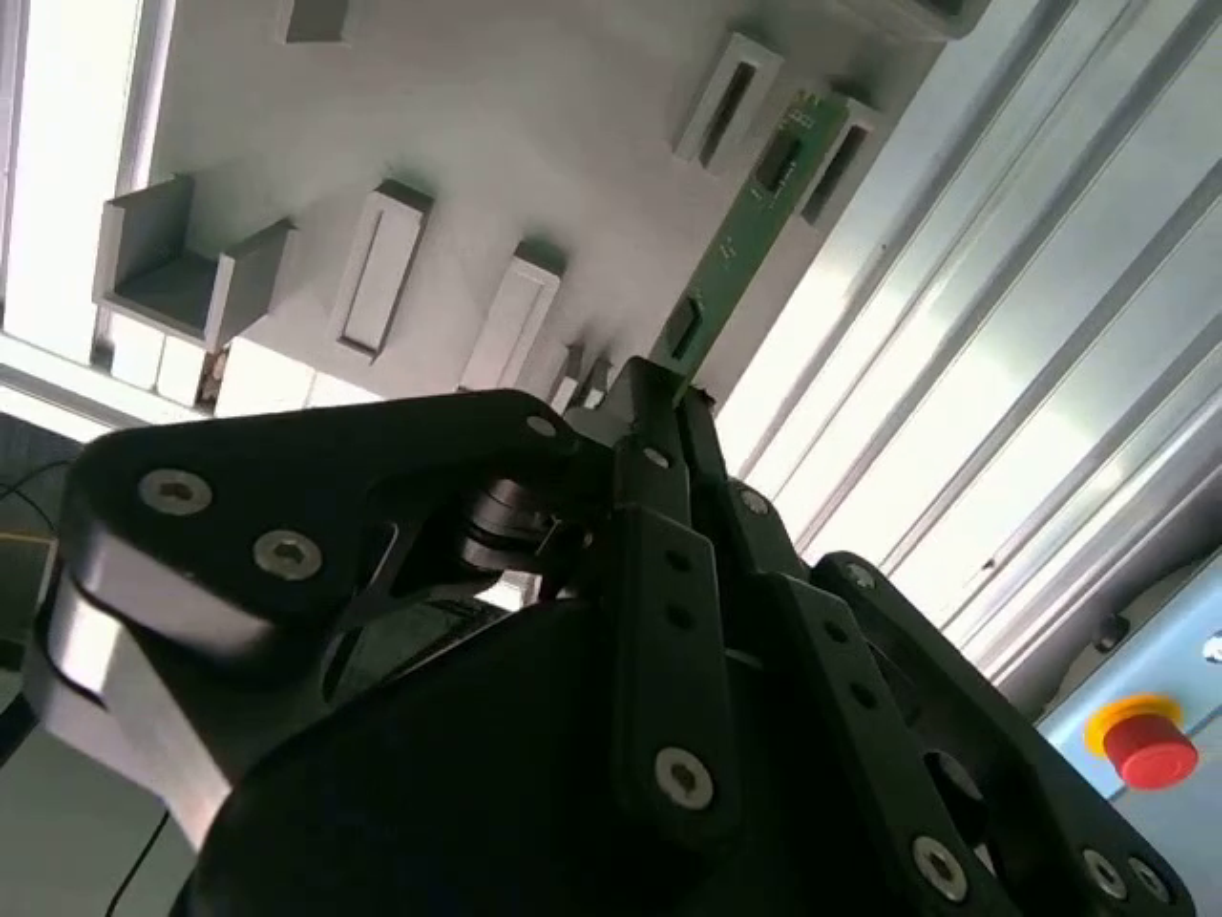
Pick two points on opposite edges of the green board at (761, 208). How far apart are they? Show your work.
True size ≈ 6.1 cm
Endpoints: (665, 366), (828, 99)
Apparent size = √((828 − 665)² + (366 − 99)²) = 313 px
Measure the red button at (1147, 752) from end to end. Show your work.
True size ≈ 2.8 cm
Endpoints: (1119, 774), (1179, 729)
Apparent size = √((1179 − 1119)² + (774 − 729)²) = 75 px
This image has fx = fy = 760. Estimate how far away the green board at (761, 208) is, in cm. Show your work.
Depth = focal length × true size / apparent size = 760 × 6.1 / 313 = 14.8 cm
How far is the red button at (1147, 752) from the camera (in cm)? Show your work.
Depth = focal length × true size / apparent size = 760 × 2.8 / 75 = 28.4 cm
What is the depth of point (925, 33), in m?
0.192
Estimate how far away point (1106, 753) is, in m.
0.305
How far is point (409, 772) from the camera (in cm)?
6.1
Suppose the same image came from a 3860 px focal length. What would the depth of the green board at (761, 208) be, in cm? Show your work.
Depth = focal length × true size / apparent size = 3860 × 6.1 / 313 = 75.2 cm
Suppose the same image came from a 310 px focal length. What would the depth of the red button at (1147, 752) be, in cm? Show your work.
Depth = focal length × true size / apparent size = 310 × 2.8 / 75 = 11.6 cm
